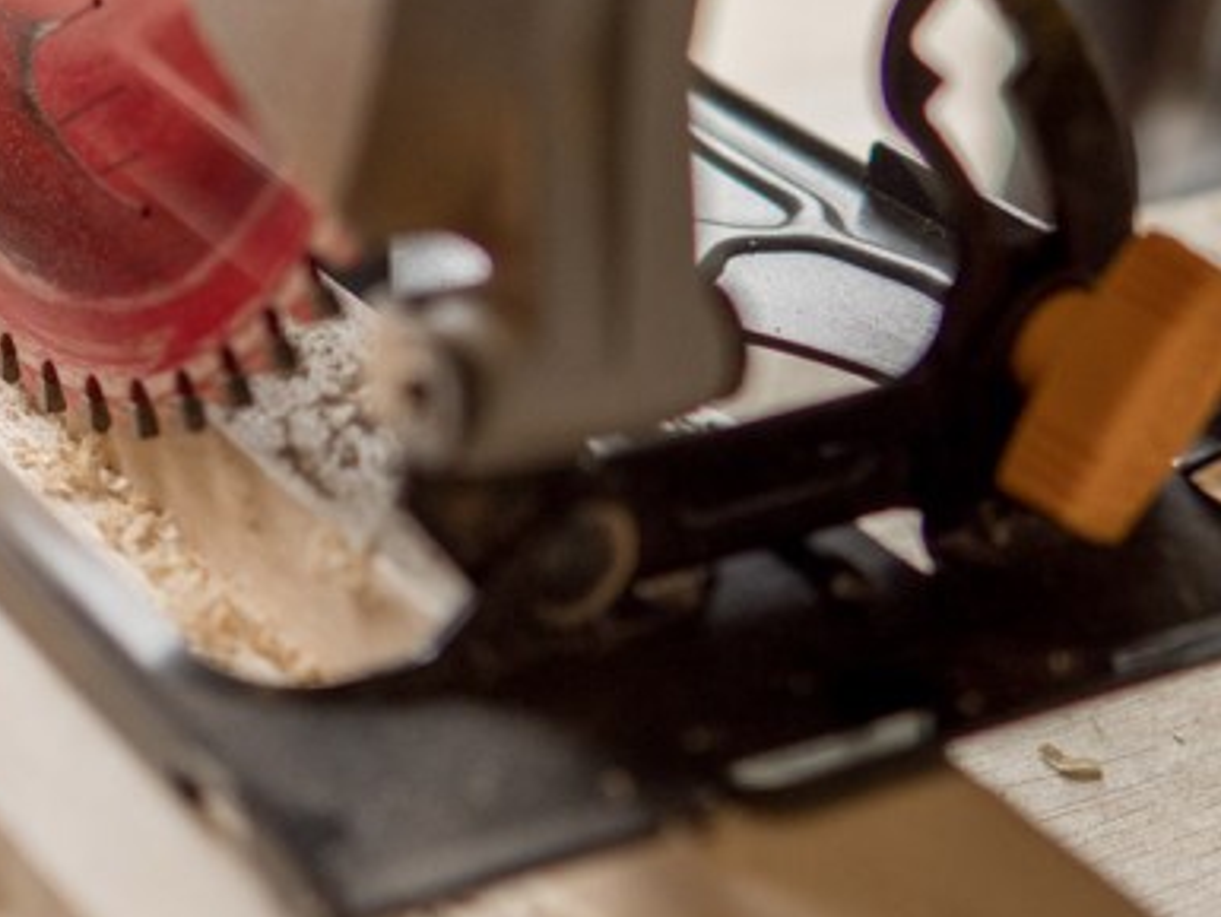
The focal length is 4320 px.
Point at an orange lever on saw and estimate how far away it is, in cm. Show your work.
Position in the image: (1124, 382)
Edges: (1044, 512), (1197, 255)
Apparent size = √((1197 − 1044)² + (512 − 255)²) = 299 px
Physical size ≈ 3.2 cm
Distance from the camera = focal length × physical size ÷ apparent size = 4320 × 3.2 ÷ 299 = 46.2 cm
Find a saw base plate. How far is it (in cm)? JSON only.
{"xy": [680, 639], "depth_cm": 46.3}
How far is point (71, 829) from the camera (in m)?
0.437
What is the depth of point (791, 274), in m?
0.532
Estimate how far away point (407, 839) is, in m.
0.432
